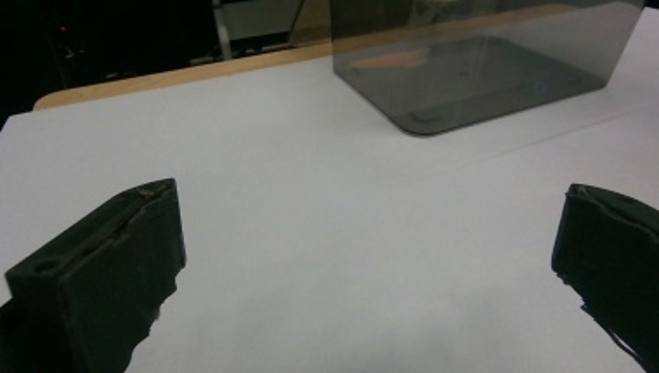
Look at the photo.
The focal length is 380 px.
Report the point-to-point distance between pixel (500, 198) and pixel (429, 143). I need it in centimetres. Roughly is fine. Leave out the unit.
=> 7
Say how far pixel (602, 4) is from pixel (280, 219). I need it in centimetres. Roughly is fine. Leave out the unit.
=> 29
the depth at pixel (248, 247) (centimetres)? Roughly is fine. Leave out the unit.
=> 21
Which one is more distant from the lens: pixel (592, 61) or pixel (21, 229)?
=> pixel (592, 61)
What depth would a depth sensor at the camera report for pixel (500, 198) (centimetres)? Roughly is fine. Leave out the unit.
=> 24
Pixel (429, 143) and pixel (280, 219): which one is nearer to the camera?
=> pixel (280, 219)
